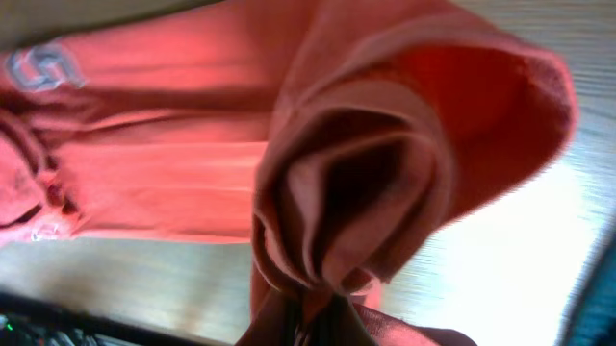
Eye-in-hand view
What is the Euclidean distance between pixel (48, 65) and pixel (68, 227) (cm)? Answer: 17.3 centimetres
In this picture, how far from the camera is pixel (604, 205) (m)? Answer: 0.179 metres
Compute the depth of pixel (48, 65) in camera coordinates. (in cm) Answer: 21.5 centimetres
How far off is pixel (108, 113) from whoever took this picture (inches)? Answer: 8.9 inches
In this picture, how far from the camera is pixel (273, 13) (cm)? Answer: 17.2 centimetres
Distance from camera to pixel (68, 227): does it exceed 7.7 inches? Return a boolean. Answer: true
